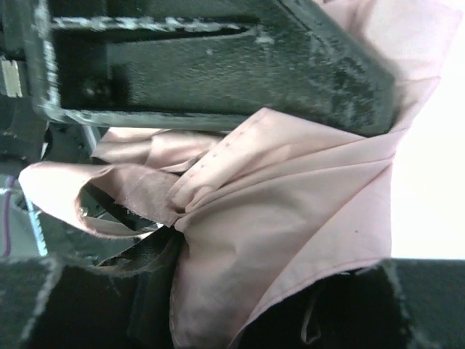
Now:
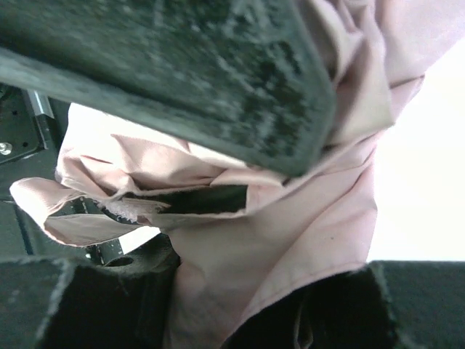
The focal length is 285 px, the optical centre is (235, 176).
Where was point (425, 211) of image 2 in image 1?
out of view
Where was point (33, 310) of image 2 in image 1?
on the gripper
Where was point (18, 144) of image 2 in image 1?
[92, 206]
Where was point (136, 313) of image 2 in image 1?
on the gripper
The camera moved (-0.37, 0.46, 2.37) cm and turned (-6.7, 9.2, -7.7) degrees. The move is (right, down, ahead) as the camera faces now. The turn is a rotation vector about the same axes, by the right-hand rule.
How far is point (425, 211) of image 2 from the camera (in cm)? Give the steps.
Same point in image 1: out of view, so can't triangulate
Depth by eye ≈ 31.7 cm
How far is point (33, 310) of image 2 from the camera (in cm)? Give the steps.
Same point in image 1: it moves with the camera, so can't triangulate
Depth by eye ≈ 3.1 cm
